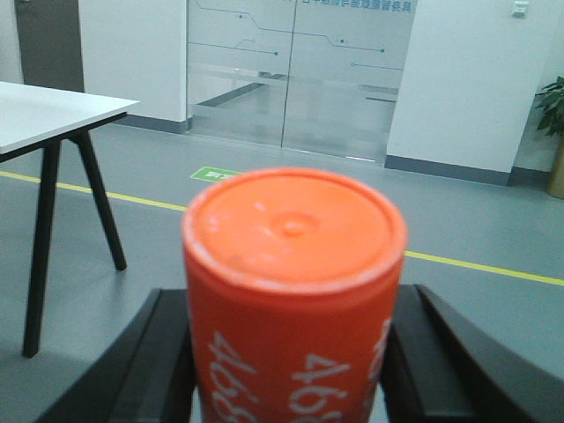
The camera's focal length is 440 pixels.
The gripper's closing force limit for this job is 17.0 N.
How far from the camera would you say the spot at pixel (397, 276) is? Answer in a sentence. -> Measured from the camera, the spot at pixel (397, 276) is 8 centimeters away.
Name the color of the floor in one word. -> Gray
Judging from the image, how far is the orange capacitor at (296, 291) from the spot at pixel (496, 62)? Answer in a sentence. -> A straight line from the orange capacitor at (296, 291) to the spot at pixel (496, 62) would be 349 centimeters long.
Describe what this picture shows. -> An orange cylindrical object with white markings is held up close to the camera in a bright indoor room with a white table, a gray floor and glass panels in the background.
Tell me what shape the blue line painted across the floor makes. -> The floor line is yellow, and it's straight.
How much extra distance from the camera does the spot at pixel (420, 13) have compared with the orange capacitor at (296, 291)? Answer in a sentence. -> With the orange capacitor at (296, 291) set to zero depth, the spot at pixel (420, 13) sits at 301 centimeters.
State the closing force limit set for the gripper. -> The closing force limit is 17.0 N.
